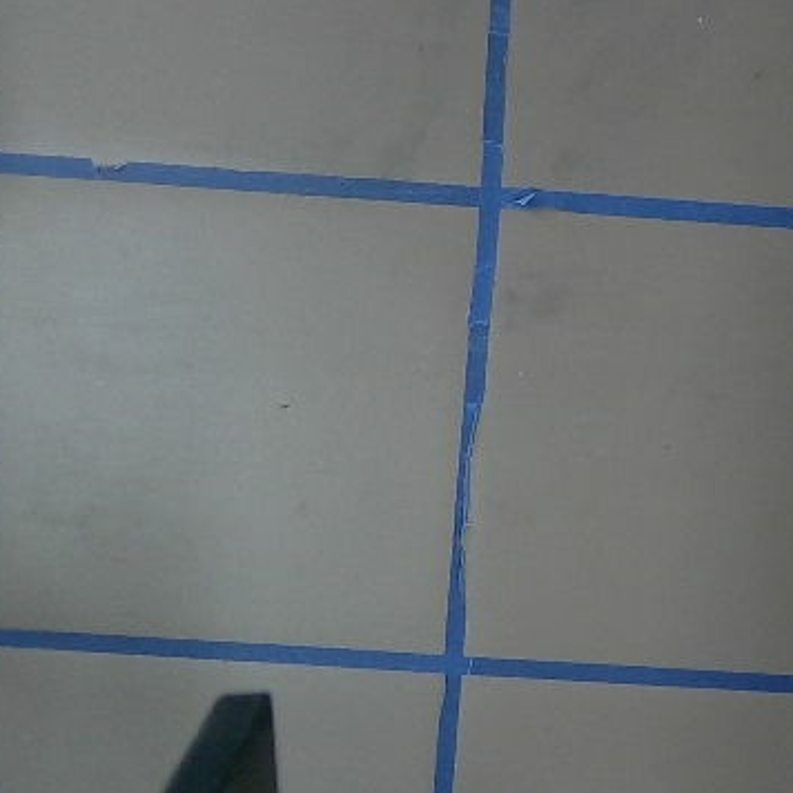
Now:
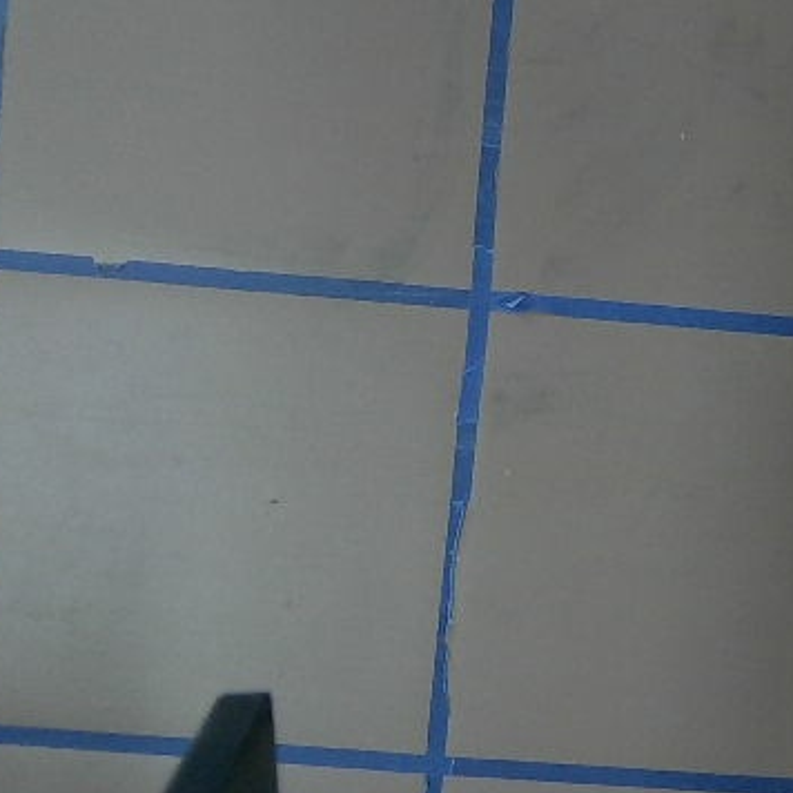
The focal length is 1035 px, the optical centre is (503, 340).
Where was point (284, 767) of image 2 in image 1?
[303, 668]
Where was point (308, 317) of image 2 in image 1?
[314, 217]
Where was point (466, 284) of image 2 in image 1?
[475, 180]
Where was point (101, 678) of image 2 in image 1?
[119, 583]
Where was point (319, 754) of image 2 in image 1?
[337, 655]
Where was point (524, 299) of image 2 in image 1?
[536, 196]
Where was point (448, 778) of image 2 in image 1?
[467, 677]
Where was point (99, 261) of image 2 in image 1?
[98, 163]
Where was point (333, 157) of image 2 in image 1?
[334, 49]
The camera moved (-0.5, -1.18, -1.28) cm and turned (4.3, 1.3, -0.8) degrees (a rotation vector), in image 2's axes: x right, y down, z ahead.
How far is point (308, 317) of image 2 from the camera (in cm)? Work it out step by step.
In image 1: (314, 217)
Lens distortion: small
Without the rotation = (314, 217) rotated by (-4.3, -1.3, 0.8) degrees = (292, 292)
Disparity in y = 292 - 317 = -25 px
Pixels from centre = 292 - 340 = -48 px
Depth = (focal length * move down - pixels from centre * move ahead) / disparity = (1035 * (-1.18) - (-48) * (-1.28)) / (-25) = (-1221.3 - 61.44) / (-25) = -1282.74 / (-25) = 51.3 cm
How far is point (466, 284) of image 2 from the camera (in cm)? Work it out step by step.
In image 1: (475, 180)
Lens distortion: small
Without the rotation = (475, 180) rotated by (-4.3, -1.3, 0.8) degrees = (453, 258)
Disparity in y = 258 - 284 = -26 px
Pixels from centre = 258 - 340 = -82 px
Depth = (focal length * move down - pixels from centre * move ahead) / disparity = (1035 * (-1.18) - (-82) * (-1.28)) / (-26) = (-1221.3 - 104.96) / (-26) = -1326.26 / (-26) = 51.0 cm
